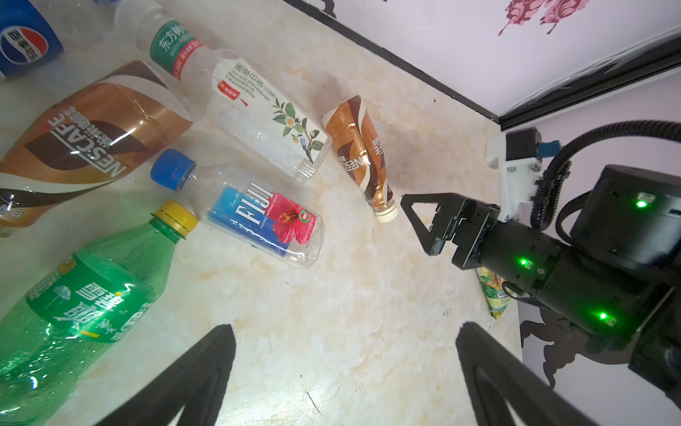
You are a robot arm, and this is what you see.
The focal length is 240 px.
**Question:** Which way should I slide the picture under the crop box to centre the green bottle at column 88, row 302, left or right?
**Answer:** Right.

**Question:** Someone ordered these by distance from the lens, farthest first: the green bottle at column 88, row 302, then the white label at column 280, row 125. Is that correct or wrong?
**Answer:** Wrong.

**Question:** Which side of the frame should the arm head for if it wants to touch the green-and-red label at column 173, row 45: left or right?
**Answer:** Left.

**Question:** If the wrist camera were aimed at the white label at column 280, row 125, which way should it pan to aim at the green-and-red label at column 173, row 45, right or left?
**Answer:** Left.

**Question:** To slip past the blue cap at column 173, row 164 without contact, should the gripper travel along the left or right part of the frame?
**Answer:** Right.

**Question:** From the viewpoint of someone standing in front of the camera but facing away from the lens, on which side, right or left, does the blue cap at column 173, row 164 sit relative to the white label at column 280, row 125?
**Answer:** Left.

